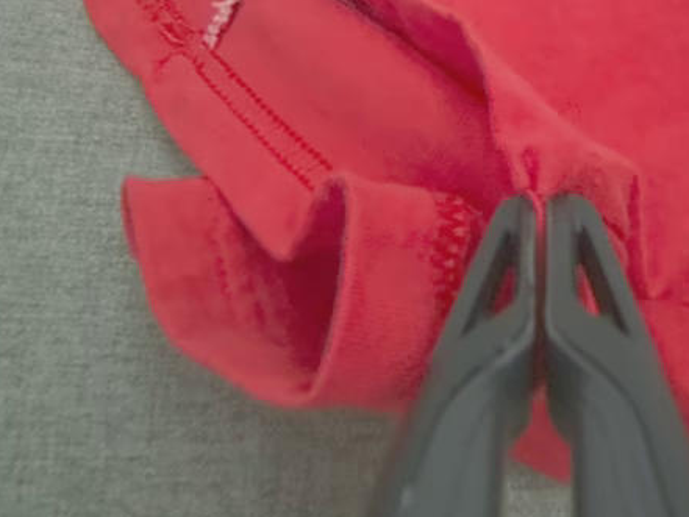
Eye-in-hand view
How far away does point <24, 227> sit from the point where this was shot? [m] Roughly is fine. 0.16 metres
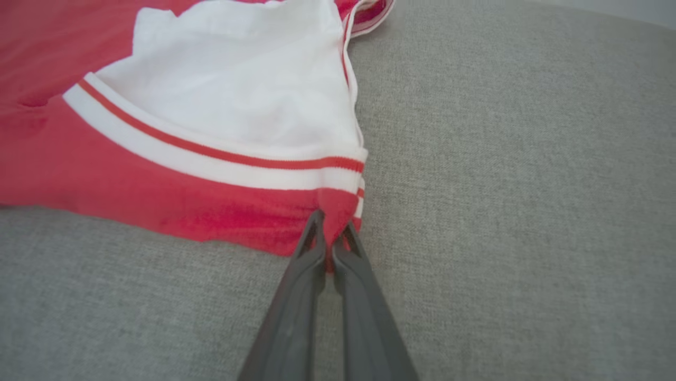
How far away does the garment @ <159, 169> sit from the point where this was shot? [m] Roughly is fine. 0.11 metres
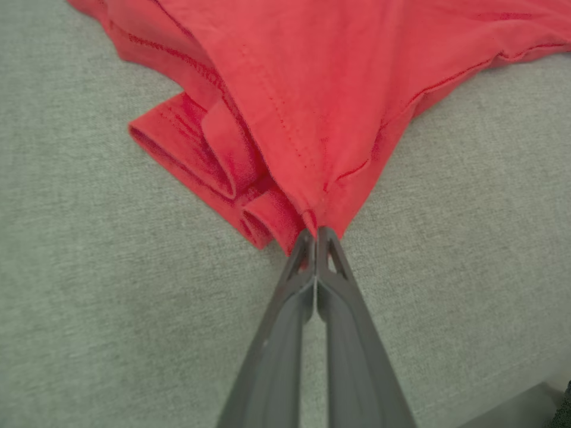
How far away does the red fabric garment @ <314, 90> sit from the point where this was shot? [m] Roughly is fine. 0.13 metres
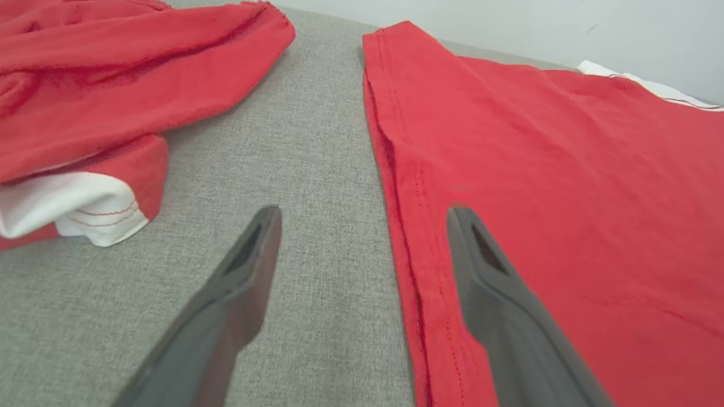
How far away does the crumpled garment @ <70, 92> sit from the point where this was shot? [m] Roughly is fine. 0.20 metres
